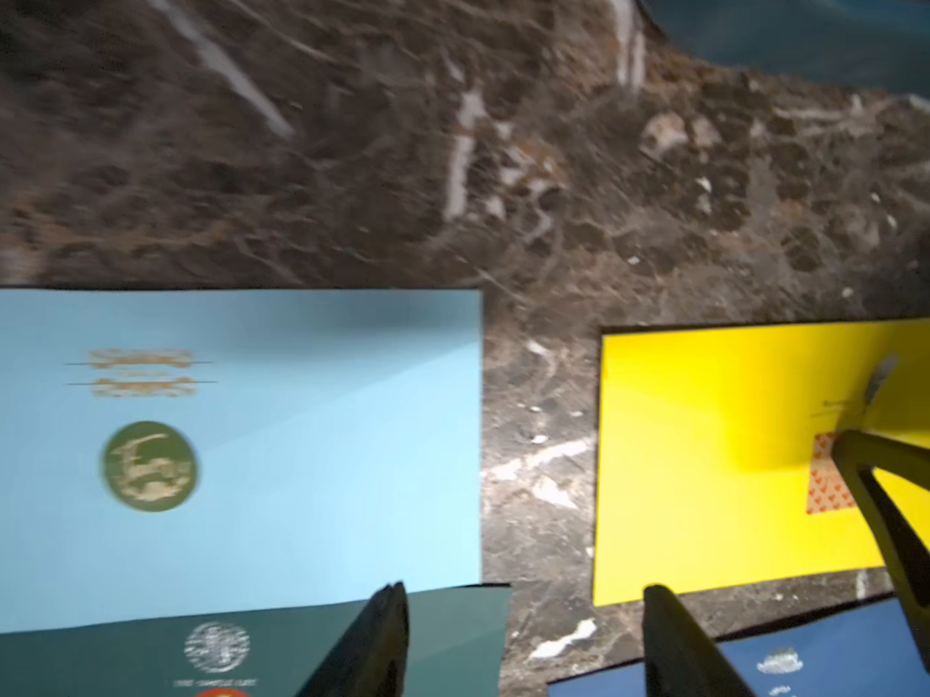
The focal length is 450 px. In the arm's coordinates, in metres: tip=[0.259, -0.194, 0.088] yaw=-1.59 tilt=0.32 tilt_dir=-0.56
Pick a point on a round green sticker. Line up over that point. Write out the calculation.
Round green sticker: pixel (150, 461)
Going straight down, the gripper lands at: (482, 455)
Gap right in the picture ≈ -0.112 m
Gap up in the picture ≈ 0.005 m
Picture right, in the arm's axes = (cos(yaw), sin(yaw)) = (cos(-1.59), sin(-1.59)) = (-0.019, -1.000)
Picture up, in the arm's axes = (-sin(yaw), cos(yaw)) = (1.000, -0.019)
Move = gap right × picture right + gap up × picture up = -0.112 × (-0.019, -1.000) + 0.005 × (1.000, -0.019) = (0.007, 0.112) m
Target = tip + move = (0.259, -0.194) + (0.007, 0.112) = (0.266, -0.082) m
Distance to move = √(0.007² + 0.112²) = 0.112 m
Lined up already (within 0.02 m)? 0.112 ≥ 0.02, so no
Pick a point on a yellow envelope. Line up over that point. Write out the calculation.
Yellow envelope: pixel (718, 404)
Going straight down, the gripper lands at: (482, 455)
Gap right in the picture ≈ 0.094 m
Gap up in the picture ≈ 0.014 m
Picture right, in the arm's axes = (cos(yaw), sin(yaw)) = (cos(-1.59), sin(-1.59)) = (-0.019, -1.000)
Picture up, in the arm's axes = (-sin(yaw), cos(yaw)) = (1.000, -0.019)
Move = gap right × picture right + gap up × picture up = 0.094 × (-0.019, -1.000) + 0.014 × (1.000, -0.019) = (0.012, -0.094) m
Target = tip + move = (0.259, -0.194) + (0.012, -0.094) = (0.271, -0.288) m
Distance to move = √(0.012² + (-0.094)²) = 0.095 m
Lined up already (within 0.02 m)? 0.095 ≥ 0.02, so no
